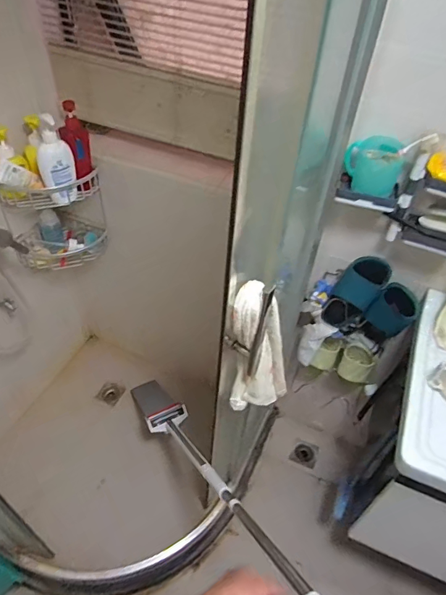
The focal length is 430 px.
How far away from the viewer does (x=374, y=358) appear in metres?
1.228

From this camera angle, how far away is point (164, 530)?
1437 millimetres

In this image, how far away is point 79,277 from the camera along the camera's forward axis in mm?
1430

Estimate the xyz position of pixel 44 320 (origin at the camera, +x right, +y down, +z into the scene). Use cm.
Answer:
(-63.5, 8.2, 151.4)

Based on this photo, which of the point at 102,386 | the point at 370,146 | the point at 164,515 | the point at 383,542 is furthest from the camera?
the point at 102,386

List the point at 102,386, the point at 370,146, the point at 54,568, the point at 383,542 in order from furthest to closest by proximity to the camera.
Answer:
the point at 102,386 → the point at 54,568 → the point at 383,542 → the point at 370,146

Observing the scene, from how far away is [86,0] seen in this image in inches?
46.73

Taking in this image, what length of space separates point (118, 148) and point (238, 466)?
1.137 meters

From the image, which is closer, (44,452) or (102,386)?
(44,452)

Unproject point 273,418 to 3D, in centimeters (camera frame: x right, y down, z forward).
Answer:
(19.7, 47.3, 166.7)

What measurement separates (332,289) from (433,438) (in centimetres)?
47.3

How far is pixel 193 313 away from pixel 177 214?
0.337m

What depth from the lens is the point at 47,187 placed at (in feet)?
3.883

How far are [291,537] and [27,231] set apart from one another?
4.405 feet

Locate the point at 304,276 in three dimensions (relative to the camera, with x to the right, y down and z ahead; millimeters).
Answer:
(227, -58, 1188)

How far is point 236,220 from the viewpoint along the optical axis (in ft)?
1.940

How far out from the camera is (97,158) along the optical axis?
1.296 meters

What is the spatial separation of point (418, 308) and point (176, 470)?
102.3 centimetres

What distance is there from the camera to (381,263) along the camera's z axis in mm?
1028

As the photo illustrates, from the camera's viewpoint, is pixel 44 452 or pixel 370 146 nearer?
pixel 370 146

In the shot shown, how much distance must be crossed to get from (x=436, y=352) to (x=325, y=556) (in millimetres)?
868

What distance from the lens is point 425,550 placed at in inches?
42.96

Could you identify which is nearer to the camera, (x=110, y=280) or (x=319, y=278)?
(x=319, y=278)
